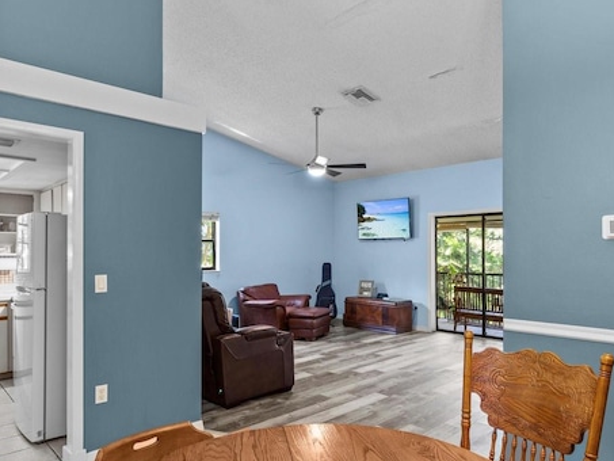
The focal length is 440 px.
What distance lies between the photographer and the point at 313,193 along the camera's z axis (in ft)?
29.5

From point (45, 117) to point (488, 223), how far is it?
245 inches

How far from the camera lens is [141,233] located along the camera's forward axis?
3163mm

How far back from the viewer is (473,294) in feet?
23.5

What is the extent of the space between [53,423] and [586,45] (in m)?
4.19

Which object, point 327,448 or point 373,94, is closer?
point 327,448

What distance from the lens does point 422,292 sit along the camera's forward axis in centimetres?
761

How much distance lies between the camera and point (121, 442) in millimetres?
1256

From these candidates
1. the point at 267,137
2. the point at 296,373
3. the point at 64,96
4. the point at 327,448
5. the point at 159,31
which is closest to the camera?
the point at 327,448

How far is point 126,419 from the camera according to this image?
3.06 meters

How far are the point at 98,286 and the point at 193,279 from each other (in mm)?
669

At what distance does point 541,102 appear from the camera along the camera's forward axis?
2.37m

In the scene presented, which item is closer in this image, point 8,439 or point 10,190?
point 8,439

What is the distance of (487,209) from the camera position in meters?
6.86

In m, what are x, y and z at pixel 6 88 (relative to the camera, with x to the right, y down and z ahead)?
(-1.69, -0.80, 2.68)

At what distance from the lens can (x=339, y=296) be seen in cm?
900

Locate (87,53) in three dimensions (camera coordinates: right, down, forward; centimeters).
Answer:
(-144, -117, 309)

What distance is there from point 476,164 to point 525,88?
479cm

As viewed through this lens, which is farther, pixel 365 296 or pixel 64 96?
pixel 365 296

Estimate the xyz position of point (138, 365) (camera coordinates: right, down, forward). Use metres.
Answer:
(-1.15, 0.94, 3.12)

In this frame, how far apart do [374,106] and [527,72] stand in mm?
3336

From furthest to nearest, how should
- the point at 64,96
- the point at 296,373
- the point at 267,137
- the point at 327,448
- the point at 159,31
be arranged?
the point at 267,137 > the point at 296,373 > the point at 159,31 > the point at 64,96 > the point at 327,448

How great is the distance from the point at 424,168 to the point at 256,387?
203 inches
